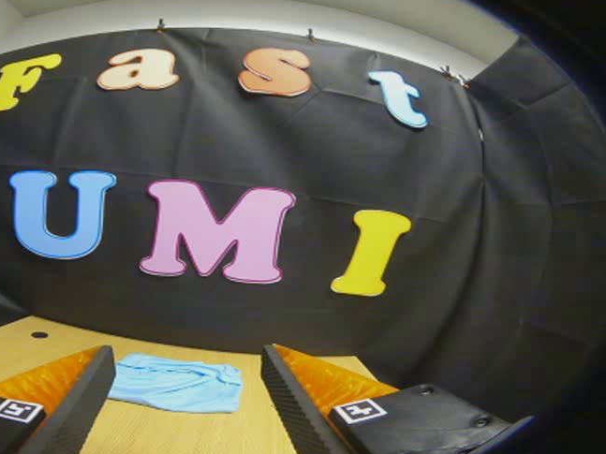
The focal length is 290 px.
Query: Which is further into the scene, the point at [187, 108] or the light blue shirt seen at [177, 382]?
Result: the point at [187, 108]
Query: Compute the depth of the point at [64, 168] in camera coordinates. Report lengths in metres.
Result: 0.580 m
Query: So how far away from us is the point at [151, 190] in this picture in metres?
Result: 0.636 m
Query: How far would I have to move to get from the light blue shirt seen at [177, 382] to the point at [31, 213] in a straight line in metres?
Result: 0.702 m
